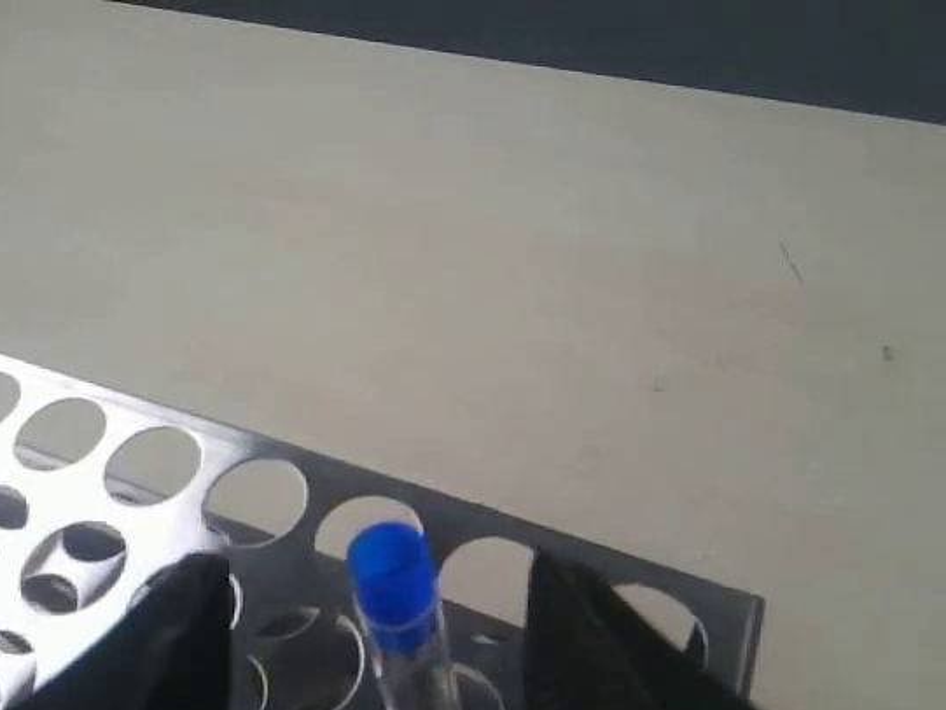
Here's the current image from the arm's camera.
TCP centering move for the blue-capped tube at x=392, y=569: right by 2 millimetres and up by 6 millimetres
